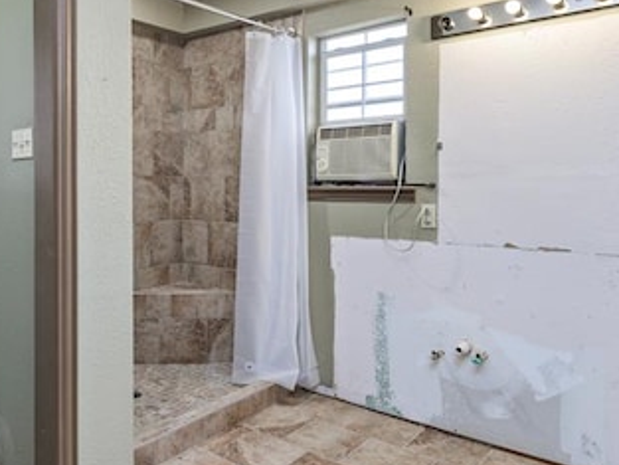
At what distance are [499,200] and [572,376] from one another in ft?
2.51

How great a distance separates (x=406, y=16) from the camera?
2.71 metres

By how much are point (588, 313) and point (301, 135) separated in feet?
5.03

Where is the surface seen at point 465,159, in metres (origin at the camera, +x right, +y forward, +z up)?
(0.69, 2.62, 0.35)

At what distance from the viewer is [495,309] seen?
2607 mm

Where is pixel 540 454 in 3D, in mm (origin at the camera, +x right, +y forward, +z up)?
(935, 2555, -911)

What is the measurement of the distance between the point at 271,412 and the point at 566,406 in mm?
1307

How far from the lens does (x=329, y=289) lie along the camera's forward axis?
3071 millimetres

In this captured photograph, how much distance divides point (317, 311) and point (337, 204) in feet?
2.00

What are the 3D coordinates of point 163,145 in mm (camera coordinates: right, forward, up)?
(-1053, 3701, 625)

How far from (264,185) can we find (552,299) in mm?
1425

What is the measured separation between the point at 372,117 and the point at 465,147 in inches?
21.6

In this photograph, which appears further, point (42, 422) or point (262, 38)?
point (262, 38)

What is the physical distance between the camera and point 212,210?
3.64m

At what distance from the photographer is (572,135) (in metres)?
2.39

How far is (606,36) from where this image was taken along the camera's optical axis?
7.51 ft

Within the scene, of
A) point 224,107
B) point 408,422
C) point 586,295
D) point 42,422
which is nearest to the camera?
point 42,422

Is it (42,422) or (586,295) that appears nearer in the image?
(42,422)

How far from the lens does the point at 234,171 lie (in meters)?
3.52

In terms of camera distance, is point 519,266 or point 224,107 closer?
point 519,266

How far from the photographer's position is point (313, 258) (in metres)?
3.10

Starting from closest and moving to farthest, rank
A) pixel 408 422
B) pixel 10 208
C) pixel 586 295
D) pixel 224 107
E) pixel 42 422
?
pixel 42 422 → pixel 10 208 → pixel 586 295 → pixel 408 422 → pixel 224 107

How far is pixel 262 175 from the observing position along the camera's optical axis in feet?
9.63
